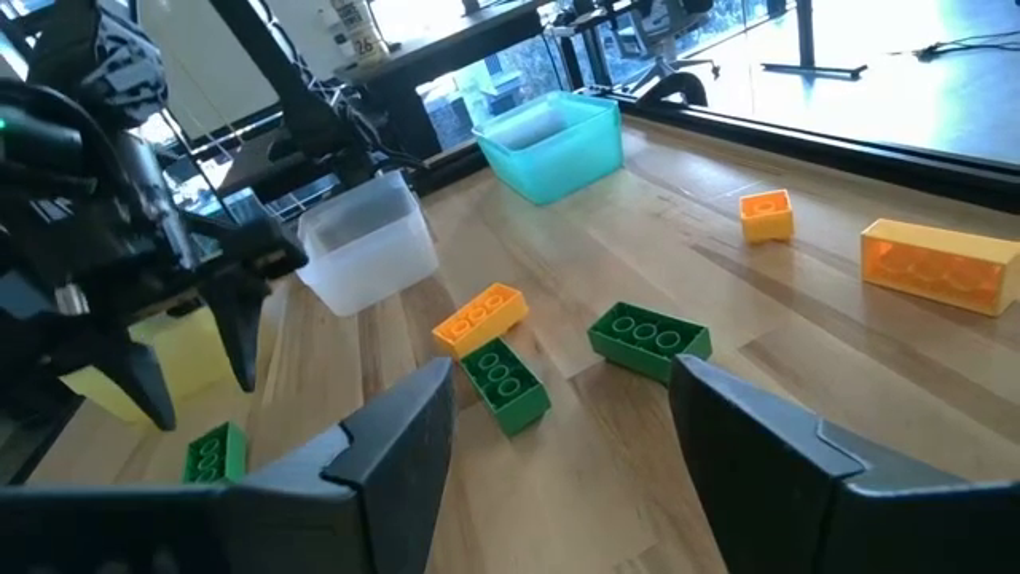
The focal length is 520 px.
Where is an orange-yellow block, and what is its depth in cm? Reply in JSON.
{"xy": [953, 268], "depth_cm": 25.3}
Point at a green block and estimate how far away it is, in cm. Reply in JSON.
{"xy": [639, 337], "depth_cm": 29.8}
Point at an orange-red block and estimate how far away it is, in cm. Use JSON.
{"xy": [767, 212], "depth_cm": 35.2}
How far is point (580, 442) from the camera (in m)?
0.276
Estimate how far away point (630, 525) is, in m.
0.228
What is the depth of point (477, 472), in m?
0.282
